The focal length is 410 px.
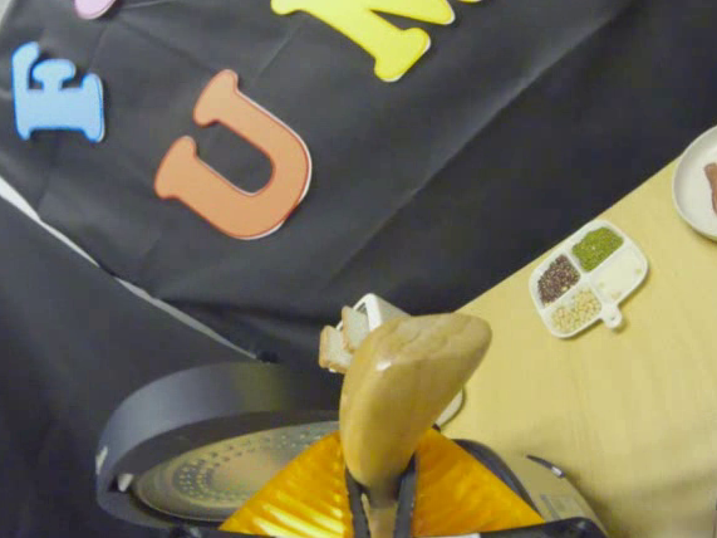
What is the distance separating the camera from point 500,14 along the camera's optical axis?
1.535ft

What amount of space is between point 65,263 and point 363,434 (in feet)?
3.099

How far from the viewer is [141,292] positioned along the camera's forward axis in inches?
32.93

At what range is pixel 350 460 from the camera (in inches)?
3.96

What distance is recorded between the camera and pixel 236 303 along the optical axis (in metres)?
0.829

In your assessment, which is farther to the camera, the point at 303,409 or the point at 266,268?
the point at 266,268

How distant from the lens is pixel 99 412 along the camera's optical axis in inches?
34.33

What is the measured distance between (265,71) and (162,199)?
0.356 meters

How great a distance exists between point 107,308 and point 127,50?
2.085 ft

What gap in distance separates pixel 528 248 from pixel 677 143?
1.247 feet

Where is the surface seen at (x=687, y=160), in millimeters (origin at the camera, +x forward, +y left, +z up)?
(384, -441, 166)

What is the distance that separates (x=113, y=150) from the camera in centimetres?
68.1

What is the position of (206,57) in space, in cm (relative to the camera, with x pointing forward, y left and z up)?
(58.1, 27.3, 42.3)

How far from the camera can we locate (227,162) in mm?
691

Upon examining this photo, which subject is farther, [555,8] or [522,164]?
[522,164]

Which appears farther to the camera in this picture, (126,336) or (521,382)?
(126,336)

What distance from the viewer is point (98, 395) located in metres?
0.855

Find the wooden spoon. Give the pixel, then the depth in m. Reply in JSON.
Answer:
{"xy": [398, 395], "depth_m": 0.087}
